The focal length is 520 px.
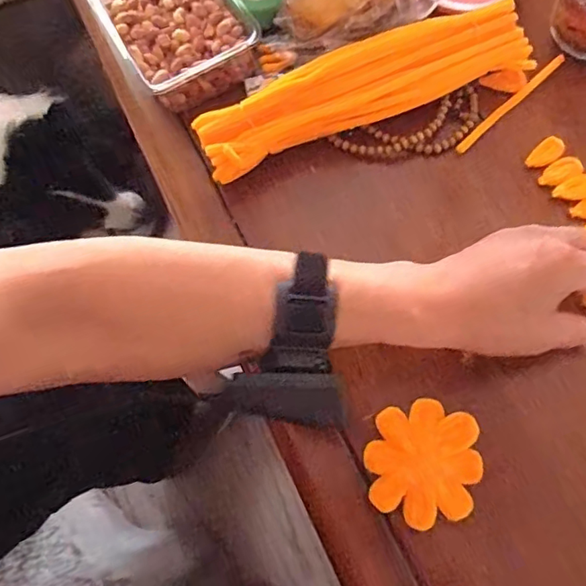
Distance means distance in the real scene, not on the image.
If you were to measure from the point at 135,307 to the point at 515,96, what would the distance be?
378 millimetres

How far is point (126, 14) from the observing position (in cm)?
49.7

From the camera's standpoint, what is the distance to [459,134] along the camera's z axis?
43.8 centimetres

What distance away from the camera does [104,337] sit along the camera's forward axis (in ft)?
0.941

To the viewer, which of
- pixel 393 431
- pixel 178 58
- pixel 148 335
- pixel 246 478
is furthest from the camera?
pixel 246 478

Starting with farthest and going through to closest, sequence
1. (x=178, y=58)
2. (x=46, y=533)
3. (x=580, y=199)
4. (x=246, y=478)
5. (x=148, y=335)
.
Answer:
(x=246, y=478) → (x=46, y=533) → (x=178, y=58) → (x=580, y=199) → (x=148, y=335)

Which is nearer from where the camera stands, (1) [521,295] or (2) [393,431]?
(1) [521,295]

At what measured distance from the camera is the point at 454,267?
32.2 centimetres

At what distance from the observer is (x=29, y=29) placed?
99.3 cm

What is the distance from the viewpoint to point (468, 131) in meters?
0.438

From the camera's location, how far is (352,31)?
1.514 feet

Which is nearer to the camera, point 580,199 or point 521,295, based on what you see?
point 521,295

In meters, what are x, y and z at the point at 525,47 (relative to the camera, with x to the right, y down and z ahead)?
(0.207, -0.218, 0.430)

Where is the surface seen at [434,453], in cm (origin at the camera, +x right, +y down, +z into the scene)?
(9.7, 10.7, 34.4)

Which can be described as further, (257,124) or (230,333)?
(257,124)

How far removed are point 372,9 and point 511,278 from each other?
0.292 meters

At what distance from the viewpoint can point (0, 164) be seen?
0.825m

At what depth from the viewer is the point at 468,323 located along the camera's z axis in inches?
12.41

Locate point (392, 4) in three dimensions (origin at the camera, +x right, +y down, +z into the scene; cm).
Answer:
(9.1, -26.0, 44.8)

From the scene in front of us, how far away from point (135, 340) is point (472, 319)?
0.652 feet

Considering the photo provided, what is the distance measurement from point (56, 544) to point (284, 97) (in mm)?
489

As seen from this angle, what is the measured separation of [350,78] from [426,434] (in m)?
0.291

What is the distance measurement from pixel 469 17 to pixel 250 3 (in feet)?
0.698
